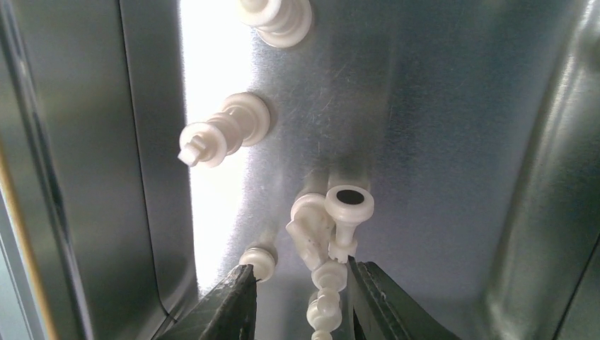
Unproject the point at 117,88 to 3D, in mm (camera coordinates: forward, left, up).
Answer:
(111, 68, 31)

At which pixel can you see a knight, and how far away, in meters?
(308, 230), 0.103 meters

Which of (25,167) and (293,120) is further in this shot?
(293,120)

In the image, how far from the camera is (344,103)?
0.354 ft

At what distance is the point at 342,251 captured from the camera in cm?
11.8

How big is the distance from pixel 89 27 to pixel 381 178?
0.11 m

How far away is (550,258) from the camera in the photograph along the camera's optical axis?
0.383 feet

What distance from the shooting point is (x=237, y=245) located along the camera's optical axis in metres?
0.14

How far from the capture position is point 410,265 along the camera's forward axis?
126 millimetres

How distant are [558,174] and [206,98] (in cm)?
13.0

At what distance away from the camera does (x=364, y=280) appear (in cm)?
8.1

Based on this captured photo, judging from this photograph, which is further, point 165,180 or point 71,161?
point 165,180

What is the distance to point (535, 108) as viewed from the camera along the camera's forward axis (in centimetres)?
10.0

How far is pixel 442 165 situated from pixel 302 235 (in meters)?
0.06

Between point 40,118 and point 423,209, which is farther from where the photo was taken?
point 423,209

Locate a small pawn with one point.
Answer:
(258, 262)

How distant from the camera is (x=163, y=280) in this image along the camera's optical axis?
14.7 cm

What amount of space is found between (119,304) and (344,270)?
0.09m

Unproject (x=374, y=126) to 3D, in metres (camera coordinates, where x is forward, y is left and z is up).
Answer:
(0.109, -0.026, 0.017)
